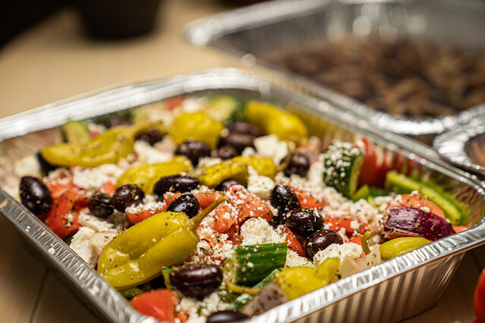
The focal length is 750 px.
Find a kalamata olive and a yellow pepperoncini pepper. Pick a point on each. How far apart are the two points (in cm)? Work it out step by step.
Kalamata olive: pixel (196, 279), depth ≈ 34.0 cm
Yellow pepperoncini pepper: pixel (151, 248), depth ≈ 36.2 cm
Offset in the image plane ≈ 2.6 cm
Depth offset = 36.2 - 34.0 = 2.2 cm
Distance = √(offset in the image plane² + depth offset²) = √(2.6² + 2.2²) = 3.4 cm
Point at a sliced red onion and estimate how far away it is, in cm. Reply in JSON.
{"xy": [415, 224], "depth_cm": 39.1}
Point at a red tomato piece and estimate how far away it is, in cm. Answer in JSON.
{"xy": [61, 215], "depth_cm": 41.2}
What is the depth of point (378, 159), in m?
0.464
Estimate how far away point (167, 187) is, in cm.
40.8
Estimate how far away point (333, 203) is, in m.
0.425
